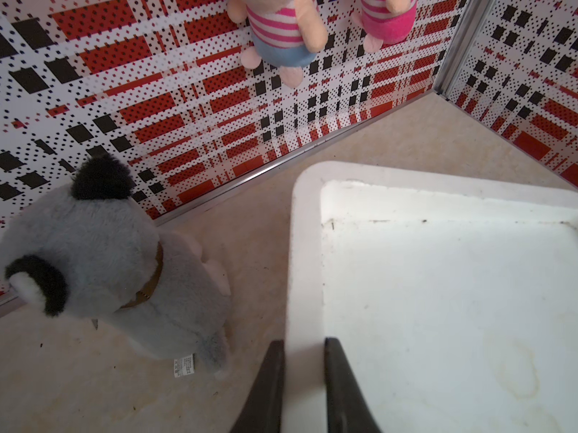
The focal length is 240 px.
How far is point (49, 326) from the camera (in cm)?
35.5
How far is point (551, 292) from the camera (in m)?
0.139
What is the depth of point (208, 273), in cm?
32.4
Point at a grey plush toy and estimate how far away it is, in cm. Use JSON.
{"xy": [86, 259], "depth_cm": 19.4}
